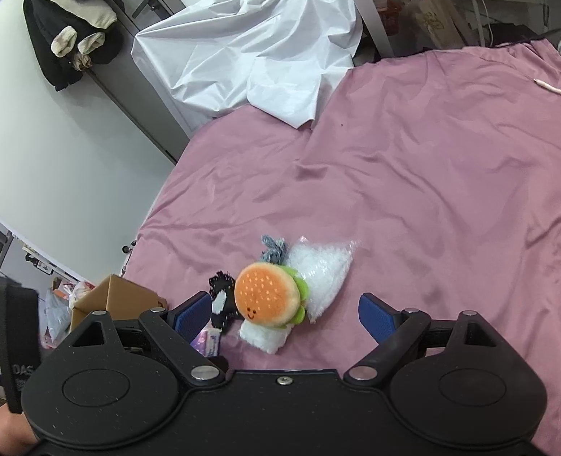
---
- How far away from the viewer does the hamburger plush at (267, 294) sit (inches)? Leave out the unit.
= 7.8
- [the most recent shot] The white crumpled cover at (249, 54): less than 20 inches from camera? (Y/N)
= N
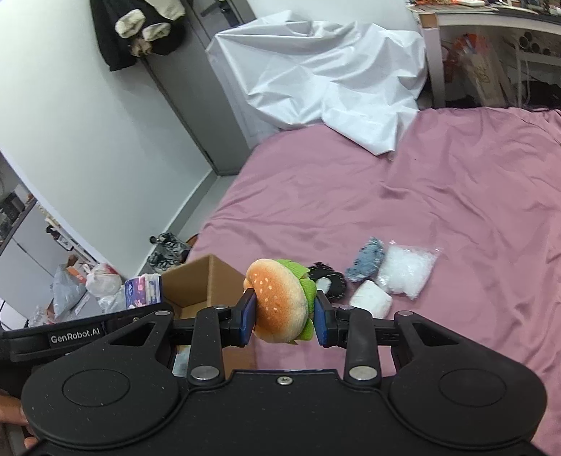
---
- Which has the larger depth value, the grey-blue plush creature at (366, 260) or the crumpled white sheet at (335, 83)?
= crumpled white sheet
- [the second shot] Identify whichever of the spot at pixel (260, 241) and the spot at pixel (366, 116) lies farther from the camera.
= spot at pixel (366, 116)
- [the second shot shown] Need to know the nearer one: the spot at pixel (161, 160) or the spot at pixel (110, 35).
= spot at pixel (110, 35)
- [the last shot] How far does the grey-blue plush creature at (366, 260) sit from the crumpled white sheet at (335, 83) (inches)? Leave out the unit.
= 22.2
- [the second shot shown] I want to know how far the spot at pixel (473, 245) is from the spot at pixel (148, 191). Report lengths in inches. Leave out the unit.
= 59.5
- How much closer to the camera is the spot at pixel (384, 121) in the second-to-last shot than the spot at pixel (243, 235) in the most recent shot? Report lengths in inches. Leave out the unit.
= 7.1
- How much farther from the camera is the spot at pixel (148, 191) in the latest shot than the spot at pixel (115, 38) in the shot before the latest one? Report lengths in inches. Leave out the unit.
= 21.5
